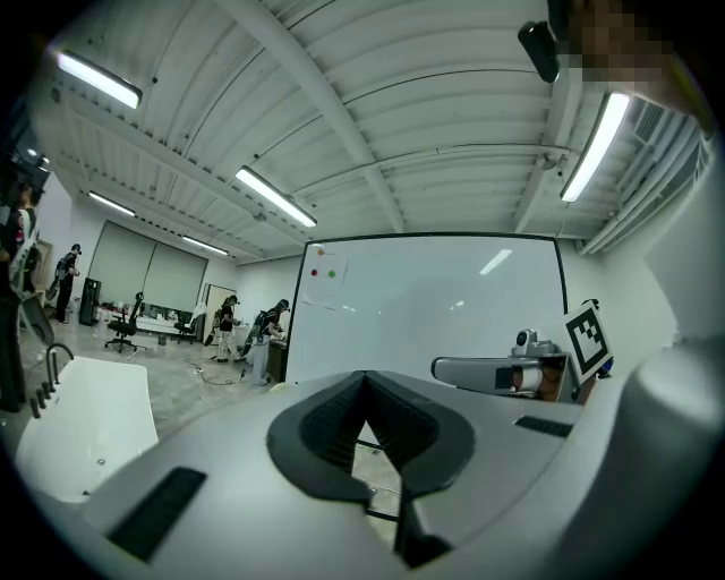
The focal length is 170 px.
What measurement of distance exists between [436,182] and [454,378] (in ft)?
7.359

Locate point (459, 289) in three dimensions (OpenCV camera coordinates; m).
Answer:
(0.367, 0.002, 0.603)

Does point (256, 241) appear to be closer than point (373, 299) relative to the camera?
No

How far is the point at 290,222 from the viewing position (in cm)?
296.4

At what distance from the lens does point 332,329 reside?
74.4 centimetres

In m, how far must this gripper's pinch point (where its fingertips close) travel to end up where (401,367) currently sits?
0.570

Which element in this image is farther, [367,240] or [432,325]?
[367,240]

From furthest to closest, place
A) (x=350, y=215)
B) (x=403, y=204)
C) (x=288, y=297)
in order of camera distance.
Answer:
(x=288, y=297), (x=350, y=215), (x=403, y=204)

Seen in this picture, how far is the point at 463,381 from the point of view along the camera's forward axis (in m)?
0.144

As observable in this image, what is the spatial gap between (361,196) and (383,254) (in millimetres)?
1813

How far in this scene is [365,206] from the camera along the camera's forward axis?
2372 millimetres

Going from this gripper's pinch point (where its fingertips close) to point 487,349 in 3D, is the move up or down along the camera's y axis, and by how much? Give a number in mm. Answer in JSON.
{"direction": "down", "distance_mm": 165}

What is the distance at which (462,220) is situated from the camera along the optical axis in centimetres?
233.6

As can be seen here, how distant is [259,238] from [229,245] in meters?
0.900

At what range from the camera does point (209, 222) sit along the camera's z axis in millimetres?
2930

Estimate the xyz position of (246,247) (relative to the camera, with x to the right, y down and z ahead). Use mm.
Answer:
(-3159, -1122, 4041)

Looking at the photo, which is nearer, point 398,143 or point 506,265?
point 506,265

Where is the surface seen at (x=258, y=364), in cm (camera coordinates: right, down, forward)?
(-188.4, 136.4, 266.6)

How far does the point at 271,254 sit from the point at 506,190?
16.963 feet

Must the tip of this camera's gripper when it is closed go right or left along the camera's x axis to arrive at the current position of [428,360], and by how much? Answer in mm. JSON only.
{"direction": "right", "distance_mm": 233}

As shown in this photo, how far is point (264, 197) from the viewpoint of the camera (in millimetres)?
2248

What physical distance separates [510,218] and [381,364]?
113.33 inches

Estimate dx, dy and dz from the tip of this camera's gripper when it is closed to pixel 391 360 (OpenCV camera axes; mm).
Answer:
(101, 224, 516)

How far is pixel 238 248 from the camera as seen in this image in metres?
3.864

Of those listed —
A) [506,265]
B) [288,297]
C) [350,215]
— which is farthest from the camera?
[288,297]

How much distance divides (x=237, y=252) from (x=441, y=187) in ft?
17.332

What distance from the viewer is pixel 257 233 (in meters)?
3.487
